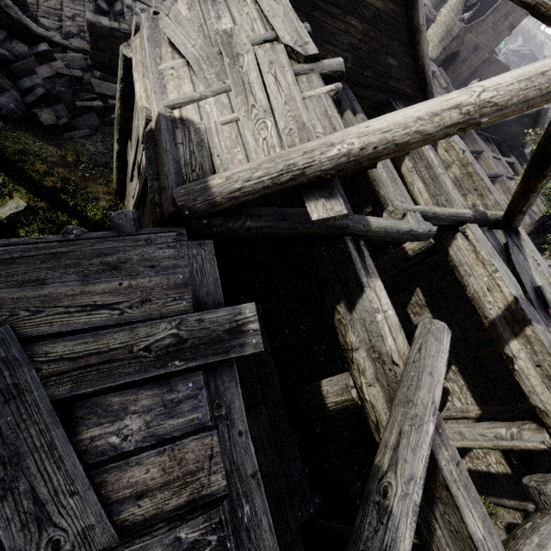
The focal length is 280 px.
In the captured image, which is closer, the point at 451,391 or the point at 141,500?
the point at 141,500

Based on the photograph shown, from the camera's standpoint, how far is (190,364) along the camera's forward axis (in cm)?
241

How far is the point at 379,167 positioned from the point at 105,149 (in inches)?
373

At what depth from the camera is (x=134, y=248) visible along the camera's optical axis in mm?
2850

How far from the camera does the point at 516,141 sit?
946 inches

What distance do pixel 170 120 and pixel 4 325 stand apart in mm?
3139

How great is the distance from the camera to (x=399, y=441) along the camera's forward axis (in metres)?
2.73

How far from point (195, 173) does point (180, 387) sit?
2495mm

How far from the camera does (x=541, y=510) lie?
3684mm

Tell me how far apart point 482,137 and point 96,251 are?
2862 cm

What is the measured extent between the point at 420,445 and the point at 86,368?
311cm

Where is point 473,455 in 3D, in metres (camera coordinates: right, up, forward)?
(6.50, -5.90, 9.06)

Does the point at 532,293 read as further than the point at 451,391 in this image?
No

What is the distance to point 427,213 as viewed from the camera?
18.9ft

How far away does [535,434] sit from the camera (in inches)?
219

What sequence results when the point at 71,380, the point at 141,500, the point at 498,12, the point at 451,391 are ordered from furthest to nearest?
the point at 498,12 → the point at 451,391 → the point at 71,380 → the point at 141,500

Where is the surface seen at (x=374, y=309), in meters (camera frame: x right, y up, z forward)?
(1.37, -0.47, 3.83)

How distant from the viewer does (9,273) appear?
246cm

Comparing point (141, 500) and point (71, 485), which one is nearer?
point (71, 485)

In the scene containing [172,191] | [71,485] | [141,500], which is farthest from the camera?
[172,191]

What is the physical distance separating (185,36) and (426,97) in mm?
7453

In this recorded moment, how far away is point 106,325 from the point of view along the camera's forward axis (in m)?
2.45

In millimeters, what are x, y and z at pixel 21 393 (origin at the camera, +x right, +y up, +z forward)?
(-1885, -871, 2041)
